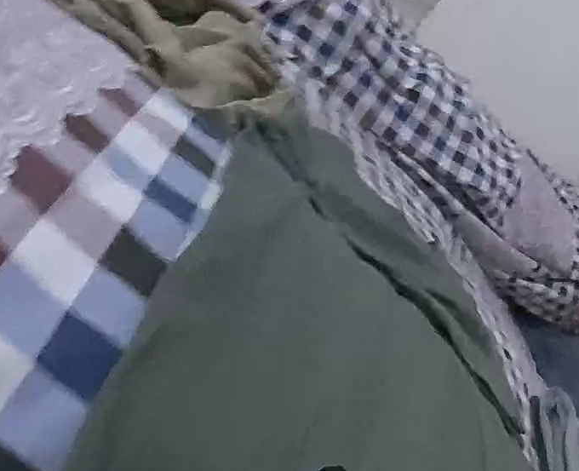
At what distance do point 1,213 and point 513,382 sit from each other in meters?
0.767

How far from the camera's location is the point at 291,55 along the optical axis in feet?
2.943

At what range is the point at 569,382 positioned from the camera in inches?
44.88

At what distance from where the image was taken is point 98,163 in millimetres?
203

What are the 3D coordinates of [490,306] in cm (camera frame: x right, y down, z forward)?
(40.0, 11.7, 96.9)

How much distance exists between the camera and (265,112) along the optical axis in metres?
0.371

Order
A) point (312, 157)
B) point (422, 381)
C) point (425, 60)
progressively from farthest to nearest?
point (425, 60) → point (312, 157) → point (422, 381)

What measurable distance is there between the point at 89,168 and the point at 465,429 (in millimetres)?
271

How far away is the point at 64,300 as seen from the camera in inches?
5.96

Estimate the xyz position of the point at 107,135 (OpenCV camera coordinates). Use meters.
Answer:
(-0.078, -0.046, 0.221)

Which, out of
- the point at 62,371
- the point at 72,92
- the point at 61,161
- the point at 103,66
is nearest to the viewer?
the point at 62,371

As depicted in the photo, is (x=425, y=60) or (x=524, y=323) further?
(x=524, y=323)

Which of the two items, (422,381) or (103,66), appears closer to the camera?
(103,66)

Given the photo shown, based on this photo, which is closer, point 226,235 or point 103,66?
point 226,235

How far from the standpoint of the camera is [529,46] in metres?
1.396

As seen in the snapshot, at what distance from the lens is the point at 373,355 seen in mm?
272

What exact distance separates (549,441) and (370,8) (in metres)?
0.785

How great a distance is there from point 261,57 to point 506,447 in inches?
14.59

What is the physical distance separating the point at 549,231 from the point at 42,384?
1211 millimetres

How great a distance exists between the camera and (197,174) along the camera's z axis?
0.256 m

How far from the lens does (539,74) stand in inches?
56.45

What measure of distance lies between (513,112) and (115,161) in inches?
60.61

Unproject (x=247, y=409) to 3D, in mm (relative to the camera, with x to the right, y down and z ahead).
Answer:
(-14, 61, 178)
